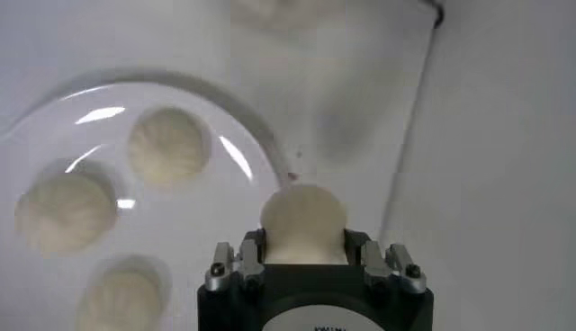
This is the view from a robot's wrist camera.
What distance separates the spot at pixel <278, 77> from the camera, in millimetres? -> approx. 396 mm
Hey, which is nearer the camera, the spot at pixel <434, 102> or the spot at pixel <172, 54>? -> the spot at pixel <172, 54>
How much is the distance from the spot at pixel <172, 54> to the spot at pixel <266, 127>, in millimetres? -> approx. 146 mm
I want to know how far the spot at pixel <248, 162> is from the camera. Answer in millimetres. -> approx. 371 mm
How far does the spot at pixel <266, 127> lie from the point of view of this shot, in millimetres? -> approx. 395 mm
